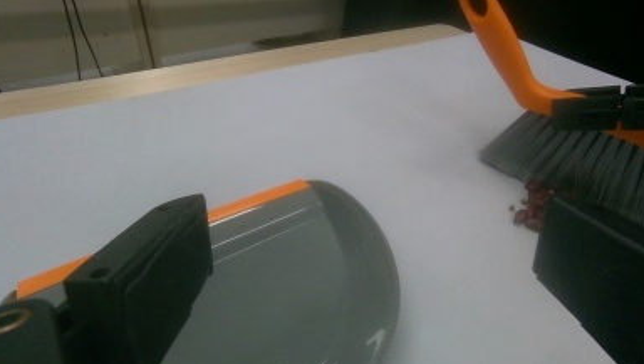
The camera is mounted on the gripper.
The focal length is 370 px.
Along the depth axis, the surface at (461, 84) lies beyond the dustpan located at (307, 294) by 0.24 meters.
Along the depth axis, the surface at (463, 119) lies beyond the surface at (332, 276) by 0.16 meters.
Along the depth axis, the surface at (174, 37) lies beyond the surface at (44, 219) by 1.16 meters.
Along the depth axis, the surface at (225, 184) lies beyond the surface at (69, 246) by 0.05 meters.
The direct distance between the surface at (69, 246) and the dustpan located at (307, 294) works out to 0.15 meters.
